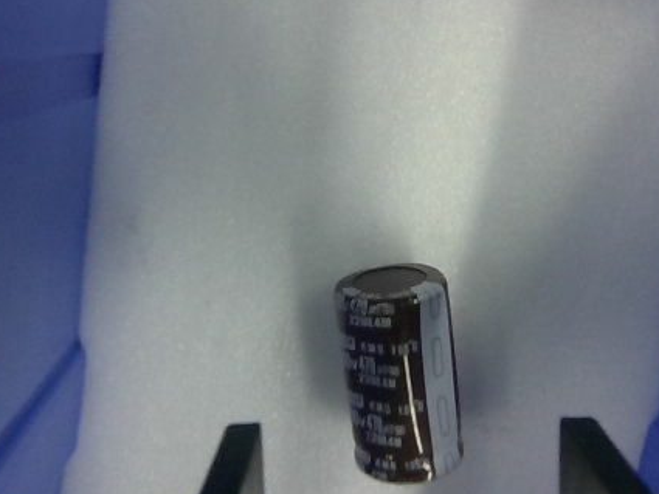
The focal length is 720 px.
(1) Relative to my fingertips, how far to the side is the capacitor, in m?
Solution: Left 0.002 m
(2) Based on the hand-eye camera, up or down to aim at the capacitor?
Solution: Up
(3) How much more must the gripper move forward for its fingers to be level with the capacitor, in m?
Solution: 0.030 m
